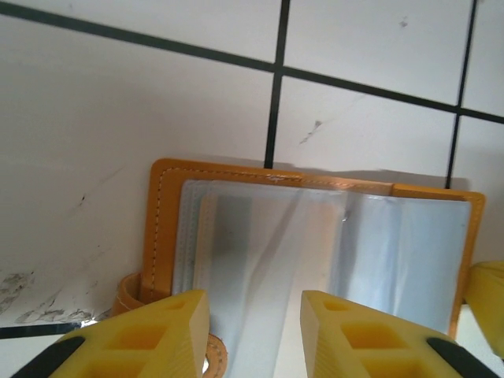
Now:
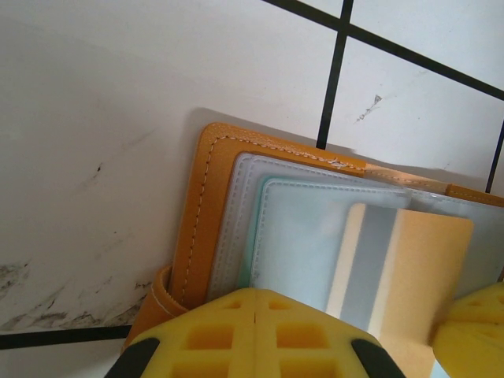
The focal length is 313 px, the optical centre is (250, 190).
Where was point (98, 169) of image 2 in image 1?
[83, 198]
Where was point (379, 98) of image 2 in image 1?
[320, 123]
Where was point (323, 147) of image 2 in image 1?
[270, 166]
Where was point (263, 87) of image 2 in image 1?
[211, 124]
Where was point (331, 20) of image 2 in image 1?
[265, 65]
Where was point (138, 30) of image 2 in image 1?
[107, 93]
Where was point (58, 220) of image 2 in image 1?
[54, 238]
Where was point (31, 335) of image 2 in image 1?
[38, 327]
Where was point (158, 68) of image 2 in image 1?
[124, 119]
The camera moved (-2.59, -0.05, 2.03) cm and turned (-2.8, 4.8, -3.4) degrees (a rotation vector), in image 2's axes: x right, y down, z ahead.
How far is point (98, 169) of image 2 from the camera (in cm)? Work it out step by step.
Same point in image 1: (83, 198)
Lens distortion: small
With the camera's turn undone = (83, 198) rotated by (2.8, -4.8, 3.4) degrees = (48, 171)
Disparity in x = 48 − 98 = -50 px
Pixels from centre = 48 − 250 = -202 px
Depth = (focal length × move right − pixels from centre × move ahead) / disparity = (313 × (-2.59) − (-202) × 2.03) / (-50) = (-810.67 − (-410.06)) / (-50) = -400.61 / (-50) = 8.0 cm
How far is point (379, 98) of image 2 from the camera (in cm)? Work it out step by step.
Same point in image 1: (320, 123)
Lens distortion: small
With the camera's turn undone = (320, 123) rotated by (2.8, -4.8, 3.4) degrees = (298, 112)
Disparity in x = 298 − 379 = -81 px
Pixels from centre = 298 − 250 = 48 px
Depth = (focal length × move right − pixels from centre × move ahead) / disparity = (313 × (-2.59) − 48 × 2.03) / (-81) = (-810.67 − 97.44) / (-81) = -908.11 / (-81) = 11.2 cm
